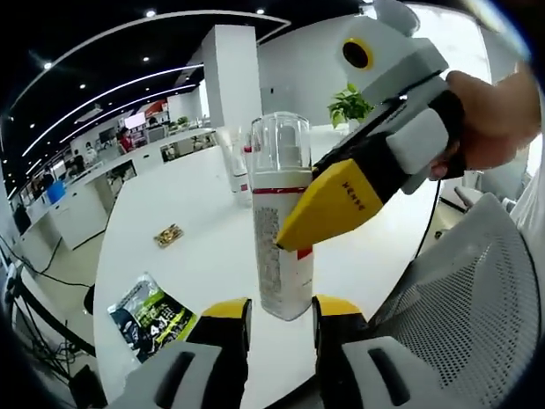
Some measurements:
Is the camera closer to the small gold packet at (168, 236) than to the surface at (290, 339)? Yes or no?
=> No
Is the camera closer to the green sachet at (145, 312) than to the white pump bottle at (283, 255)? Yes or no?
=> No
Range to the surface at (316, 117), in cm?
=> About 270.0 centimetres.
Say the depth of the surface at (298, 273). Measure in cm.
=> Depth: 9.6 centimetres.
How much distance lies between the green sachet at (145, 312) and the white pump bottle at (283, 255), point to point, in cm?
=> Straight line: 25.9 centimetres.
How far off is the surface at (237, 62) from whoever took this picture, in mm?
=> Depth: 2162 millimetres.
